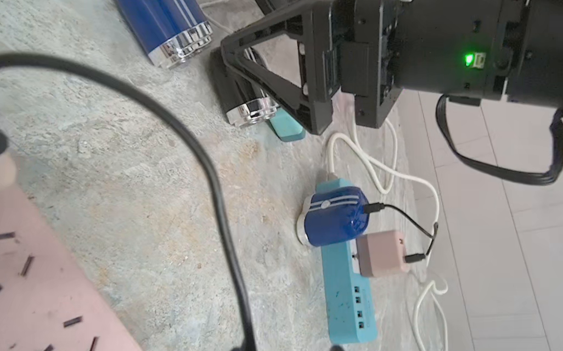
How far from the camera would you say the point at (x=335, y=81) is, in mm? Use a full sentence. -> The point at (x=335, y=81) appears at a camera distance of 196 millimetres.
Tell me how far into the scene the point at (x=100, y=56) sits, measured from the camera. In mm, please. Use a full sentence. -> The distance from the camera to the point at (x=100, y=56) is 228 millimetres.
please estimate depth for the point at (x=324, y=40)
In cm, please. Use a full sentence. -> The range from the camera to the point at (x=324, y=40) is 17.6 centimetres.
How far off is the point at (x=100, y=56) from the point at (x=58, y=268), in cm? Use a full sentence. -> In the real scene, the point at (x=58, y=268) and the point at (x=100, y=56) are separated by 12.4 centimetres, point to point.
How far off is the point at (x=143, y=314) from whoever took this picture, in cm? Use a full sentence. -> The distance between the lens and the point at (x=143, y=314) is 21.7 centimetres.
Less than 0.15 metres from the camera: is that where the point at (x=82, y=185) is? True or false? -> false
